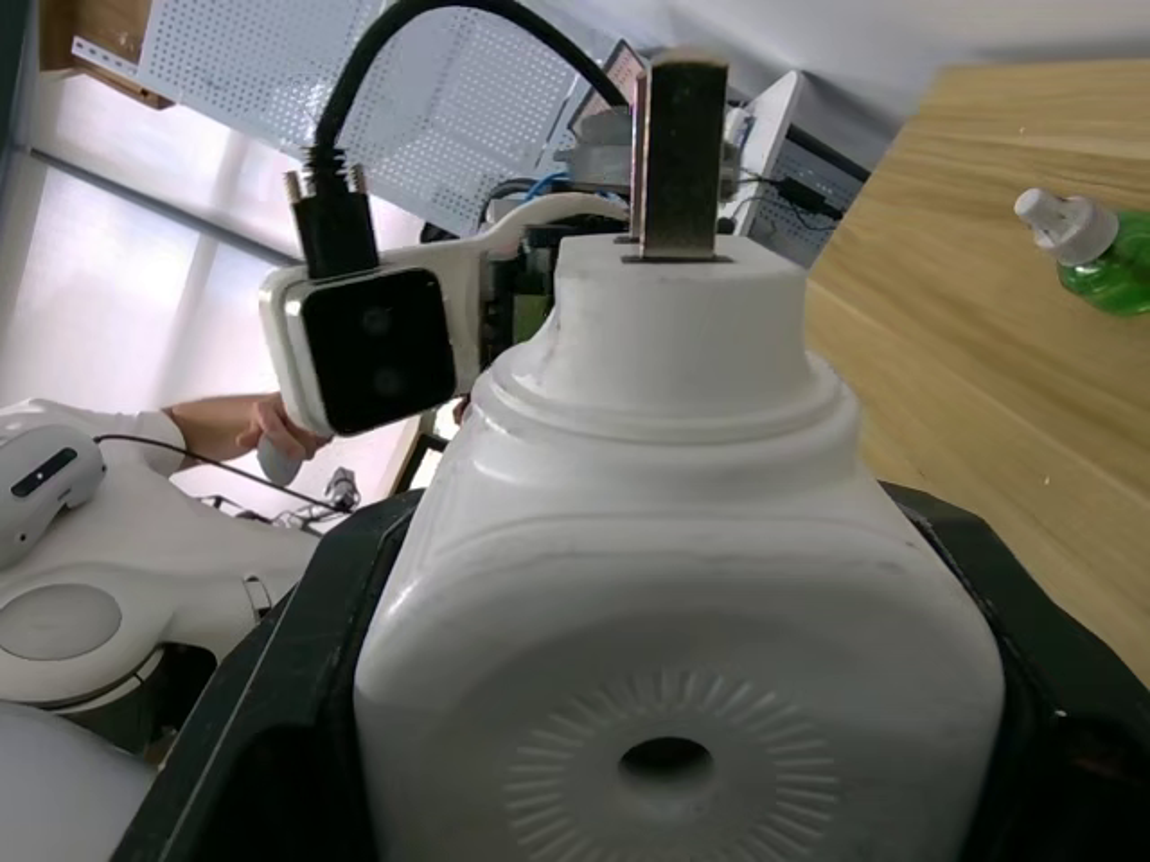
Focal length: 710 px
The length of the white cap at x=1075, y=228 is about 4 cm.
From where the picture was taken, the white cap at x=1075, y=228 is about 31 cm away.
